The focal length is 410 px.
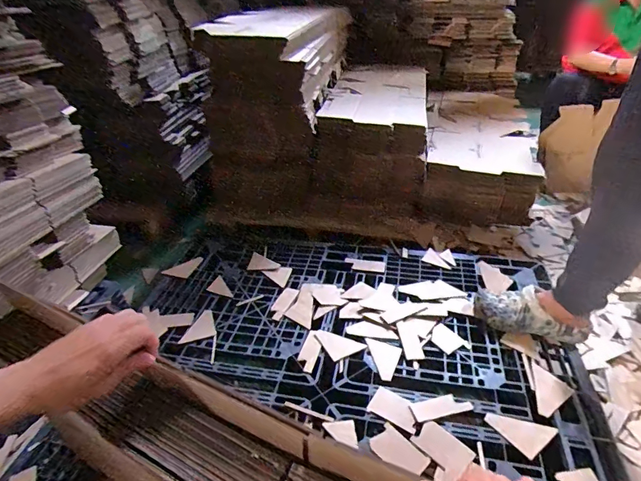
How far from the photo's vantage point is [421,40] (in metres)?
2.058

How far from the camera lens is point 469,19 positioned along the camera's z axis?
200.3 centimetres

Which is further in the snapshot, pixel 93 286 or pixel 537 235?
pixel 537 235

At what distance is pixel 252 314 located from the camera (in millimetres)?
1077

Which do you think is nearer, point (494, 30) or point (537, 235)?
point (537, 235)

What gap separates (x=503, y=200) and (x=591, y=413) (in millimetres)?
699

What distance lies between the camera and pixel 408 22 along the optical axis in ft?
6.617

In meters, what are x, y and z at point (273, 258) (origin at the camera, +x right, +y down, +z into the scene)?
(-0.145, 0.055, 1.255)

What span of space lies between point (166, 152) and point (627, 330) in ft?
4.972

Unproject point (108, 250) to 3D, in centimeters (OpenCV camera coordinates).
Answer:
(-61.9, 2.8, 119.1)

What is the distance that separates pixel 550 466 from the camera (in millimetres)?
723

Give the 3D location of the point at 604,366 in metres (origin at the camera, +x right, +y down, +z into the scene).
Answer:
(0.682, 0.303, 0.988)

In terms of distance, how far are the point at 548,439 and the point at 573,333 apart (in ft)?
0.886

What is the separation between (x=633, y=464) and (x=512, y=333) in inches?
12.23

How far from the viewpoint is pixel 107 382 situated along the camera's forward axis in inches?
16.51

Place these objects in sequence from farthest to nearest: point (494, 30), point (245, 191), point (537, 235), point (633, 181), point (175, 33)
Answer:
point (494, 30)
point (175, 33)
point (537, 235)
point (245, 191)
point (633, 181)

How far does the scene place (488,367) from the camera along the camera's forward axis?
900 millimetres

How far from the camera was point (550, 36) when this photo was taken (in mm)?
1969

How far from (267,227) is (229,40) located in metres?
0.627

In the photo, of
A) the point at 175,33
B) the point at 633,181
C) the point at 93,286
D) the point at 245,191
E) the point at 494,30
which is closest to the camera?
the point at 633,181

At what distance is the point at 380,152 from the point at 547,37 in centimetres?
132.6

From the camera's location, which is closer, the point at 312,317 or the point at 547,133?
the point at 312,317

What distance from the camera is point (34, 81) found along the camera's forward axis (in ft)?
3.026
